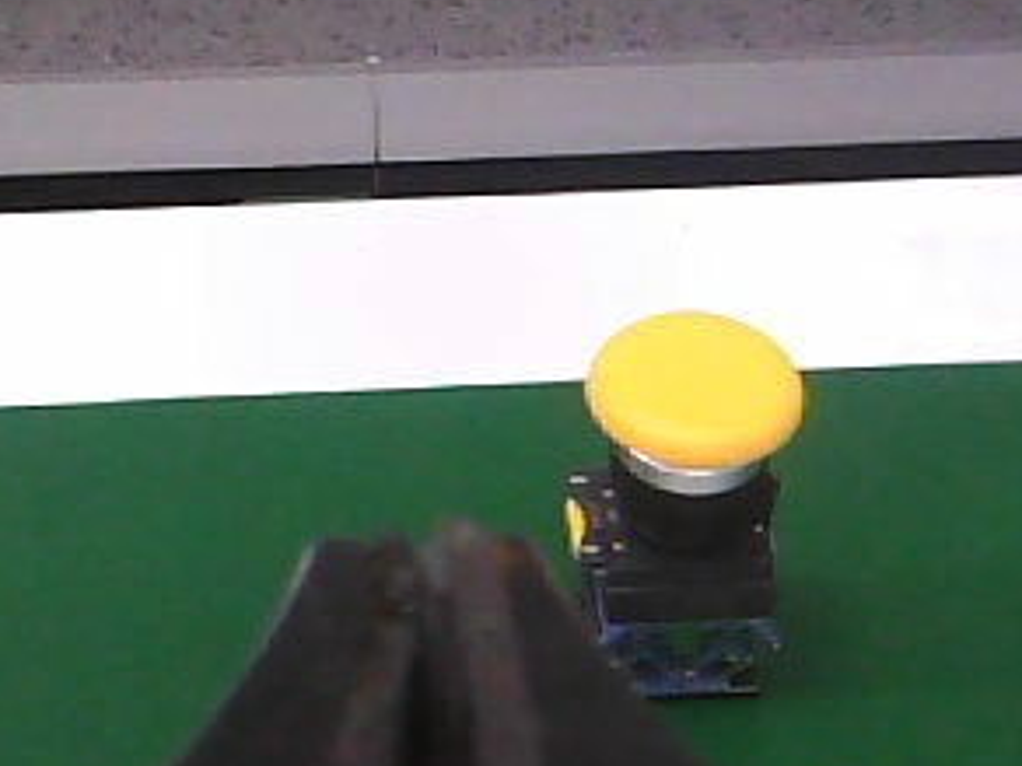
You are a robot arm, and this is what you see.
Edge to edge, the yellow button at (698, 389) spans 4 centimeters.
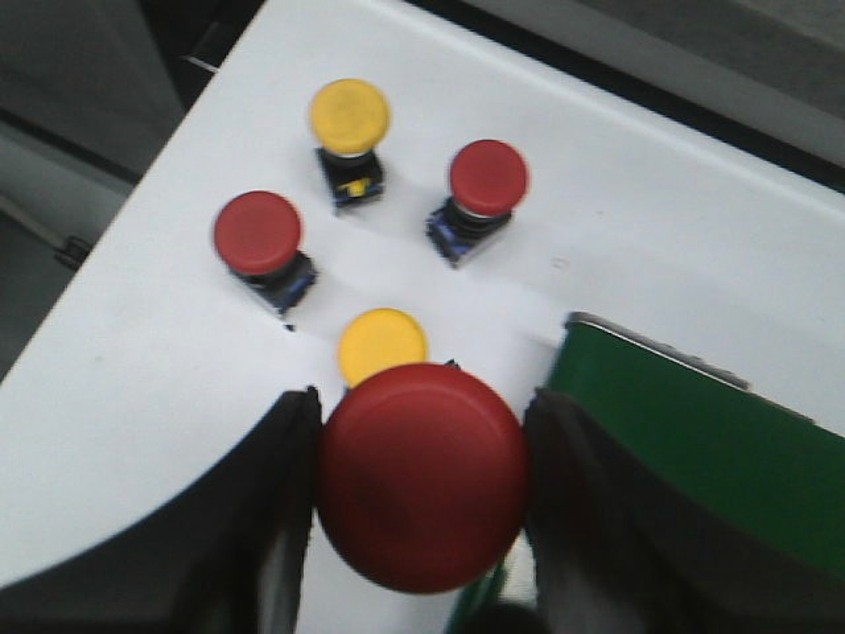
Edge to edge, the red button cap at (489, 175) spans 4 centimeters.
